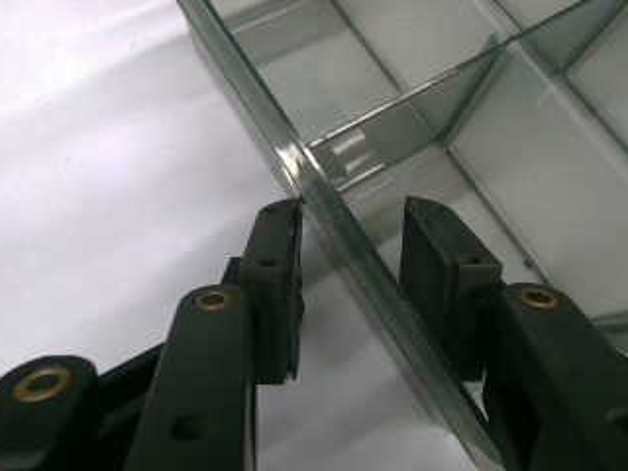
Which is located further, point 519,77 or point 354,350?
point 354,350

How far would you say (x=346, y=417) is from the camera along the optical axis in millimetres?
101

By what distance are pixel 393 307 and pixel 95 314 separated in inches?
3.08

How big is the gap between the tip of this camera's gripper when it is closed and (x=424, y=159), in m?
0.031

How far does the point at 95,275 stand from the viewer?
109 mm

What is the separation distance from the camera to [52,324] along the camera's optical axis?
10.5 centimetres

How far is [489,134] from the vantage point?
0.102 m

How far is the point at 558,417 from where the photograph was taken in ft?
0.154

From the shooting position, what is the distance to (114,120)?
12.1 centimetres

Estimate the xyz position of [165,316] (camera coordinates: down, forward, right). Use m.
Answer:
(0.020, 0.106, -0.037)

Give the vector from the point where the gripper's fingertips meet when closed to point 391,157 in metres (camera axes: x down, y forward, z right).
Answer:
(-0.023, 0.004, 0.008)

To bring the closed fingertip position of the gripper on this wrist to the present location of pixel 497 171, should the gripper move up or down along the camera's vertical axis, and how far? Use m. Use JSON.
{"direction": "up", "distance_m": 0.018}

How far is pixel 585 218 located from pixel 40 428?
101 mm

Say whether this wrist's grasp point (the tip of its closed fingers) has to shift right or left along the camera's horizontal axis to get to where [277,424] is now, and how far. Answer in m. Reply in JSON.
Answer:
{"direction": "left", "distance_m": 0.022}

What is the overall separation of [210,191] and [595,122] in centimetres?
11.7

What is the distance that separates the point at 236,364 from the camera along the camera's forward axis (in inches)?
2.11

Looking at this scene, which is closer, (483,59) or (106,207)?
(483,59)

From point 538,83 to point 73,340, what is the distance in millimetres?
118

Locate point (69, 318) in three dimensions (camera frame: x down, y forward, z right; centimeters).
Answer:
(2.0, 10.5, -6.0)

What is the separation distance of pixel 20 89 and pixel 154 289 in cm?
7.2

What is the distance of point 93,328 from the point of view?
0.105m

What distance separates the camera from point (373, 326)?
0.347 ft

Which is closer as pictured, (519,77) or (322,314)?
(519,77)

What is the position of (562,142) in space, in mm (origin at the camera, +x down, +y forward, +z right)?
(-19, 84, 50)
